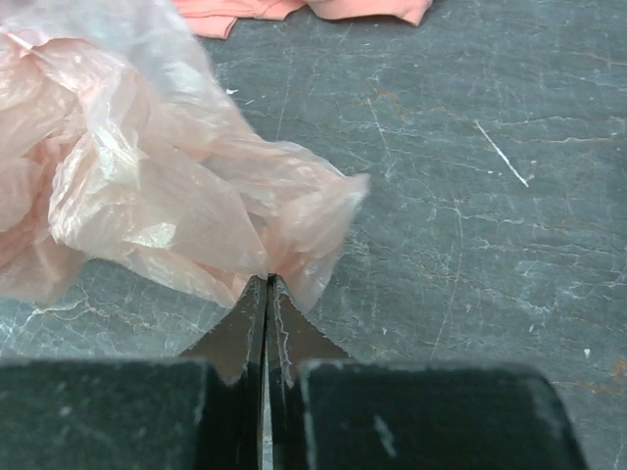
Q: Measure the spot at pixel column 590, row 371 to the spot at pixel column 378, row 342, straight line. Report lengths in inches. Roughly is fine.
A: 5 inches
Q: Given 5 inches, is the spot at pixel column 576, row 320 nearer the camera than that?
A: nope
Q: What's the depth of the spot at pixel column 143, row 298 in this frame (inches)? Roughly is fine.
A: 11 inches
